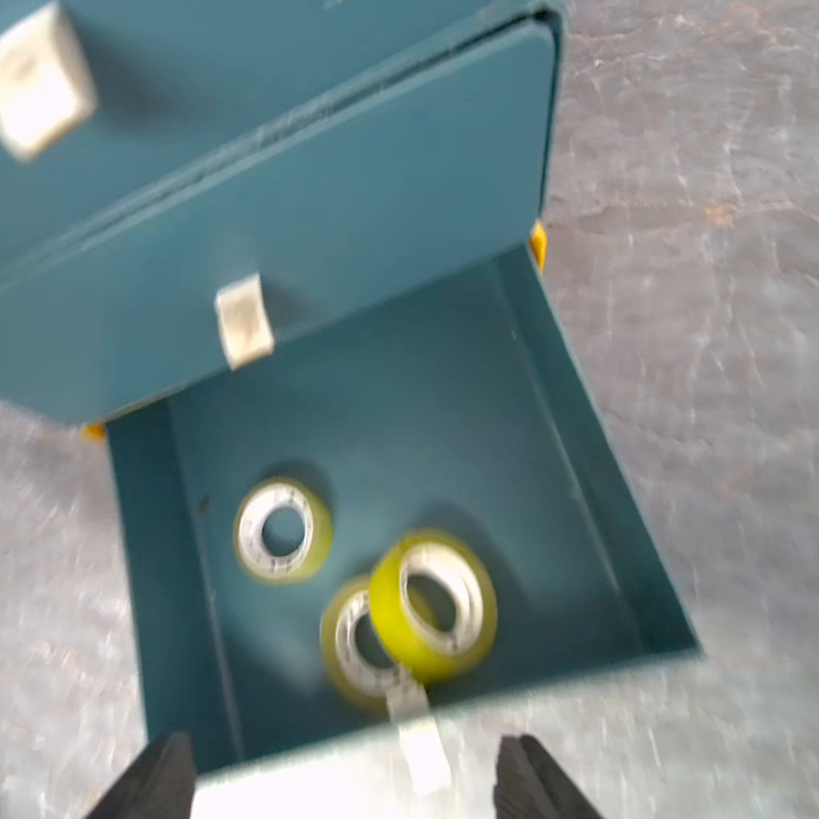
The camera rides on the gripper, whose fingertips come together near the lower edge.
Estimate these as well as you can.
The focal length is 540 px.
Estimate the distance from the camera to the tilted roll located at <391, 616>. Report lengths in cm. 20.4 cm
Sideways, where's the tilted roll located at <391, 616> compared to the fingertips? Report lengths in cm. right 2.0 cm
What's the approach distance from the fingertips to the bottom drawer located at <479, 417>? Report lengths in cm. 16.6 cm
